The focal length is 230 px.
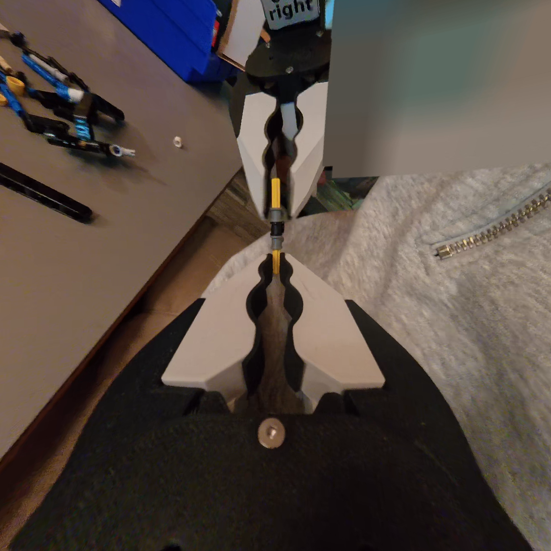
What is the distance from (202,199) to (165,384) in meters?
0.21

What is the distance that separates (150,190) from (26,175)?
7.5 cm

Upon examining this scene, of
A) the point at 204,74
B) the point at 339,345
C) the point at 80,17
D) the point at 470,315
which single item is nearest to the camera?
the point at 339,345

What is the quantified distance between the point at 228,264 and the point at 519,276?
0.498 feet

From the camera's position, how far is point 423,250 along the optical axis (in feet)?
0.42

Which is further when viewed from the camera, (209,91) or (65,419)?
(209,91)

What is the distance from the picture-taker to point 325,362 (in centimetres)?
7.0

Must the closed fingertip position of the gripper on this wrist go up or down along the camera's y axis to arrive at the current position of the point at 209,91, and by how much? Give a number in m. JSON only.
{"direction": "up", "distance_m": 0.316}

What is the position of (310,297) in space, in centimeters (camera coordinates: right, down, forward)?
(1.4, 0.9, 9.5)

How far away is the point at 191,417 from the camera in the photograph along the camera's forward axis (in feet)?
0.17

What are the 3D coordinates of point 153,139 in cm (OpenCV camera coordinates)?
(-12.3, -13.7, 23.3)

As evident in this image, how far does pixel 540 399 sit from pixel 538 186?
0.09 metres

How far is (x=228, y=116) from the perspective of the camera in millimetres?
410

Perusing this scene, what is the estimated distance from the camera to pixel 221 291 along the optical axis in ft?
0.32

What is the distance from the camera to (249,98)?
0.17 meters

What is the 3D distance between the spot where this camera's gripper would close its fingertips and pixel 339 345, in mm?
89

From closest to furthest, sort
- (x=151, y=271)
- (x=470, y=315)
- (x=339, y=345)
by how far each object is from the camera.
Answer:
(x=339, y=345) < (x=470, y=315) < (x=151, y=271)

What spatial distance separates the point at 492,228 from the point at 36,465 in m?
0.23

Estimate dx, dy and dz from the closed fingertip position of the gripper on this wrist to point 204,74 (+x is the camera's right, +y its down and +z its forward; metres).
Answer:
(-0.111, -0.301, 0.210)

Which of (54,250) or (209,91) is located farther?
(209,91)

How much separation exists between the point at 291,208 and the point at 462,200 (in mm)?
91

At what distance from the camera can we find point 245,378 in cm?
7.0

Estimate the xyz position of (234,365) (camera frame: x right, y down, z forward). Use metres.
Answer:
(-0.012, 0.026, 0.068)

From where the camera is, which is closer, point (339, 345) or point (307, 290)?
point (339, 345)

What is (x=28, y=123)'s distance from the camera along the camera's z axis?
0.15 m

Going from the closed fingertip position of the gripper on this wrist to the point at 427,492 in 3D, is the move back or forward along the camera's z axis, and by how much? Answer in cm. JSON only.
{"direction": "back", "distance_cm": 11.0}

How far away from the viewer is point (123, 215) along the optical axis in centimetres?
16.4
